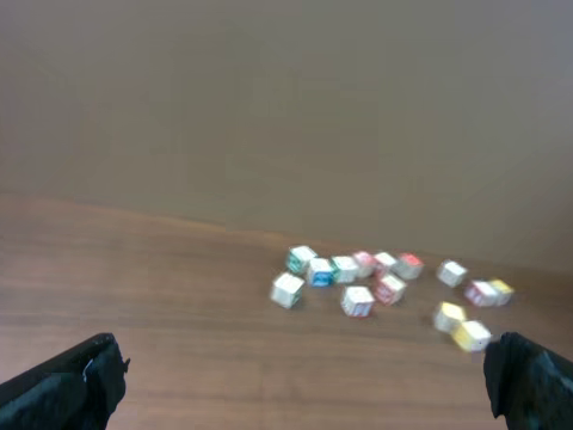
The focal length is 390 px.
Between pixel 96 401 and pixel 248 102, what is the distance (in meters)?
0.53

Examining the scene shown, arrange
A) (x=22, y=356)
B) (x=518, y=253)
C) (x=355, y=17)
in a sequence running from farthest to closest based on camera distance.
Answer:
(x=518, y=253), (x=355, y=17), (x=22, y=356)

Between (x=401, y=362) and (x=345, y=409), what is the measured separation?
4.41 inches

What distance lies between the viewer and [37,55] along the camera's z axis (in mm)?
531

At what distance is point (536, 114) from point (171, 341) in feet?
2.11

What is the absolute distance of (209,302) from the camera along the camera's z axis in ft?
1.66

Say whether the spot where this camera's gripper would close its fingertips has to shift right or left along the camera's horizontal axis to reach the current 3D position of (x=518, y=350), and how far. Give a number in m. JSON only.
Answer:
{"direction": "right", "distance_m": 0.047}

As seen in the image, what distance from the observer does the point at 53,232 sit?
1.850ft

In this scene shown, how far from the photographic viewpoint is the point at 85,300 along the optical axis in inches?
18.41

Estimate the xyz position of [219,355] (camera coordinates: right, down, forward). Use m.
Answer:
(-0.074, 0.157, 0.438)

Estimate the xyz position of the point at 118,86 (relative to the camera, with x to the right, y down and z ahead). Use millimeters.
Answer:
(-233, -179, 555)

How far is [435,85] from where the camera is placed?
577mm

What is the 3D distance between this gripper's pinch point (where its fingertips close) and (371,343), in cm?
43.7

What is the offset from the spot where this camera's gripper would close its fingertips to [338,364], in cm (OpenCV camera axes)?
(5.7, 14.5, 36.3)

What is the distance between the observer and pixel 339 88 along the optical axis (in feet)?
1.88

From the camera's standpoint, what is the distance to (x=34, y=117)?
22.48 inches

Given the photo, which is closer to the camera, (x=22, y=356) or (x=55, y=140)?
(x=22, y=356)

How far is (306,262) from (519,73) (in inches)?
17.36

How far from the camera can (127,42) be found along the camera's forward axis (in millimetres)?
528

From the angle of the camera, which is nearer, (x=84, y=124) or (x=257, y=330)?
(x=257, y=330)

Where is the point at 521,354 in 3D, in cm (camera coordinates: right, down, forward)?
(5.3, 3.1, 8.3)

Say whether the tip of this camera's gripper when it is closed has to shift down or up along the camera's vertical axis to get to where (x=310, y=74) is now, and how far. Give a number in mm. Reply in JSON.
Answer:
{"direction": "up", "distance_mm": 237}

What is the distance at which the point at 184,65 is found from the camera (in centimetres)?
54.5

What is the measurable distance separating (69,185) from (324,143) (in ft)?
1.32

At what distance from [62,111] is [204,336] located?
1.249ft

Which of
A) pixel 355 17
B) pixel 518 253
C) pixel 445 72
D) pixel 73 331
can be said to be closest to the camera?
pixel 73 331
